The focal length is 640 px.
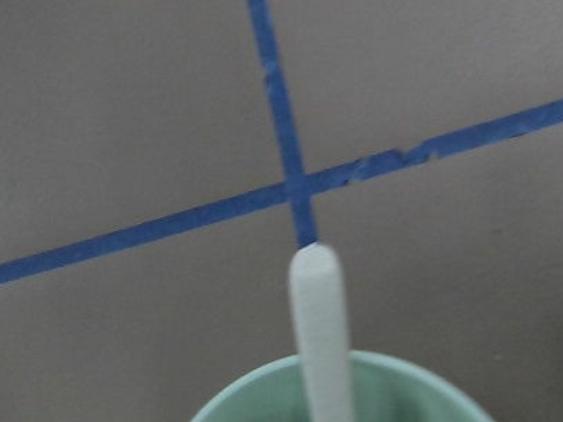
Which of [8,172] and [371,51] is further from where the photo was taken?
[8,172]

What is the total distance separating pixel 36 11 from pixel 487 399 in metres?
0.30

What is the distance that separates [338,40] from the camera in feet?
0.98

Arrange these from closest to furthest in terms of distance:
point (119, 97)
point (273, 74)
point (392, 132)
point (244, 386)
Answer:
point (244, 386)
point (392, 132)
point (273, 74)
point (119, 97)

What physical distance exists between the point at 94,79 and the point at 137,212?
76 mm

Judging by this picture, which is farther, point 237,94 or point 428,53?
point 237,94

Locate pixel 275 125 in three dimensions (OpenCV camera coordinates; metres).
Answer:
(-0.002, -0.040, 0.300)

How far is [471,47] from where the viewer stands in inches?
10.98

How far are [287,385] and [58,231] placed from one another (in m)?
0.16

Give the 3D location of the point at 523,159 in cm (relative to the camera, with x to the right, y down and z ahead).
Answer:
(10.2, -2.2, 26.2)

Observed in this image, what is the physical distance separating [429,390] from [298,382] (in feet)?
0.16

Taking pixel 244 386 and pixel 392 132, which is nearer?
pixel 244 386

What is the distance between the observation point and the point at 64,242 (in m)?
0.32

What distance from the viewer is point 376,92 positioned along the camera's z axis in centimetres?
28.8

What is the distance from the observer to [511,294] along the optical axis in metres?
0.25

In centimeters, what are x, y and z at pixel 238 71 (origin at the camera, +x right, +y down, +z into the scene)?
(-2.0, -6.7, 31.3)

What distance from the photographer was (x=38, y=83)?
1.144 ft

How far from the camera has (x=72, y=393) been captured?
30.6 cm

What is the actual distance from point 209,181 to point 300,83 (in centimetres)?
6.3

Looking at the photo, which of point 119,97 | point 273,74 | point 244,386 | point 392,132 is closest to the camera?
point 244,386

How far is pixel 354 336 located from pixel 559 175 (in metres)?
0.11

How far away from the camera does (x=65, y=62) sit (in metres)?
0.35

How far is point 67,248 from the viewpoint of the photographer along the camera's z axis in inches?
12.70
